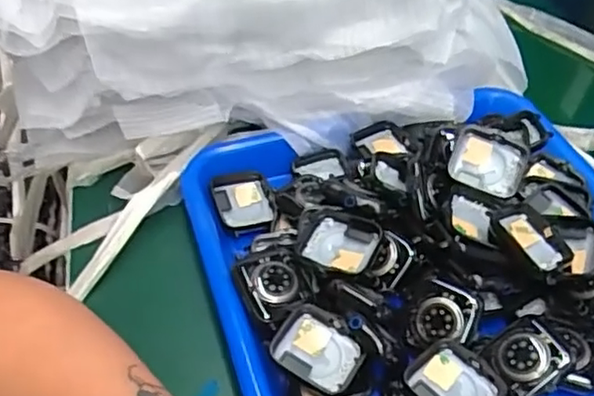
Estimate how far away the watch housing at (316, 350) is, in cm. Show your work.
Edge pixels: (281, 326), (357, 373)
Physical size ≈ 4.4 cm
Size in the image = sqrt((357 - 281)^2 + (373 - 326)^2) = 89 px
Focal length ≈ 620 px
Distance from the camera = focal length * physical size / size in the image = 620 * 4.4 / 89 = 30.7 cm
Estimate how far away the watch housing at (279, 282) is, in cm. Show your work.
Edge pixels: (239, 258), (285, 317)
Physical size ≈ 4.0 cm
Size in the image = sqrt((285 - 239)^2 + (317 - 258)^2) = 75 px
Distance from the camera = focal length * physical size / size in the image = 620 * 4.0 / 75 = 33.1 cm
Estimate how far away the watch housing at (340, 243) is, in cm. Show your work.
Edge pixels: (301, 230), (375, 253)
Physical size ≈ 4.3 cm
Size in the image = sqrt((375 - 301)^2 + (253 - 230)^2) = 77 px
Distance from the camera = focal length * physical size / size in the image = 620 * 4.3 / 77 = 34.6 cm
